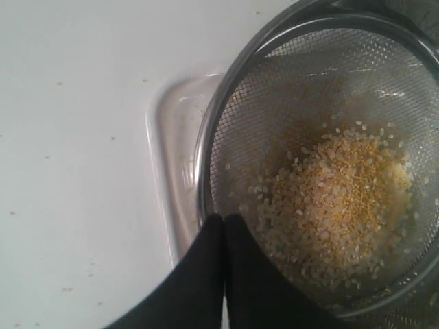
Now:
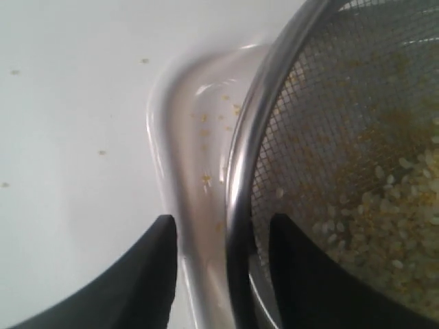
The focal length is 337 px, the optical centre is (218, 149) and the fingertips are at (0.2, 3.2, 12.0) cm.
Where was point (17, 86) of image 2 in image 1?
[59, 93]
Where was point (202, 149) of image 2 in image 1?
[180, 139]
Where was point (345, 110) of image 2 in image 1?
[271, 117]
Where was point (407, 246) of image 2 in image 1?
[305, 200]
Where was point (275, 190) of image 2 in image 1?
[225, 164]
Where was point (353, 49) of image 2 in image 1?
[273, 79]
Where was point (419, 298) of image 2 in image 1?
[313, 235]
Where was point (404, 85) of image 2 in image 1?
[306, 103]
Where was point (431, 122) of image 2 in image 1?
[321, 126]
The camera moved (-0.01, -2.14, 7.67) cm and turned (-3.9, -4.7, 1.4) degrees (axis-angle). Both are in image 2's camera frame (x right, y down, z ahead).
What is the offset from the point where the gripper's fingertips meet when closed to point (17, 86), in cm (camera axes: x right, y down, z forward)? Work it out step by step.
Match in image 1: (59, 93)
Lens distortion: small
Without the rotation = (59, 93) rotated by (3.9, 4.7, -1.4) degrees = (88, 75)
Shift in x = 88 - 17 = 71 px
Pixels from centre = 88 - 218 = -130 px
Depth = (focal length * move right - pixels from centre * move ahead) / shift = (337 * (-0.01) - (-130) * 7.67) / 71 = (-3.37 - (-997.1)) / 71 = 993.73 / 71 = 14.0 cm
Right of the camera = (x - centre x) * depth / focal length = (17 - 218) * 14.0 / 337 = -8.4 cm
Down from the camera = (y - centre y) * depth / focal length = (86 - 149) * 14.0 / 337 = -2.6 cm
Offset = (right, down, depth) - fingertips = (-8.4, -2.6, 14.0) - (0.2, 3.2, 12.0) = (-8.6, -5.8, 2.0) cm
Between the fingers? no
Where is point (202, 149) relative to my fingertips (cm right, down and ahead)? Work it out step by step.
Match in image 1: (180, 139)
Lens distortion: small
Without the rotation = (180, 139) rotated by (3.9, 4.7, -1.4) degrees = (207, 117)
Shift in y = 117 - 149 = -32 px
Pixels from centre = 117 - 149 = -32 px
Depth = (focal length * move down - pixels from centre * move ahead) / shift = (337 * (-2.14) - (-32) * 7.67) / (-32) = (-721.18 - (-245.44)) / (-32) = -475.74 / (-32) = 14.9 cm
Right of the camera = (x - centre x) * depth / focal length = (202 - 218) * 14.9 / 337 = -0.7 cm
Down from the camera = (y - centre y) * depth / focal length = (149 - 149) * 14.9 / 337 = 0.0 cm
Offset = (right, down, depth) - fingertips = (-0.7, 0.0, 14.9) - (0.2, 3.2, 12.0) = (-0.9, -3.2, 2.9) cm
Between the fingers? no
